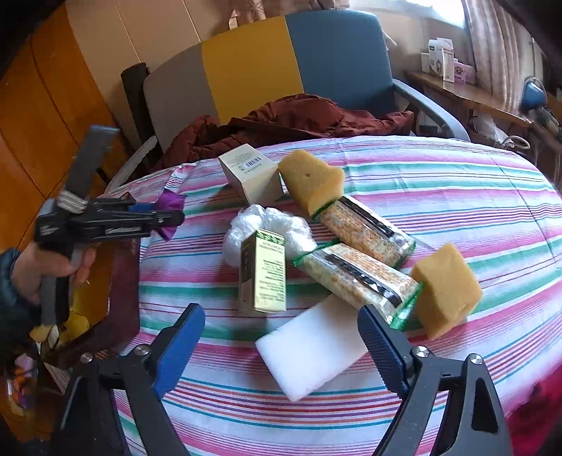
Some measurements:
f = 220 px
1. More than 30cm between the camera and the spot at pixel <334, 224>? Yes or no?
No
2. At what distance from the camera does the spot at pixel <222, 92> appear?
70.9cm
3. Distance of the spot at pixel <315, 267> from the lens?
18.3cm
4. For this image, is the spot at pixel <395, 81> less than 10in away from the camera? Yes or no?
No
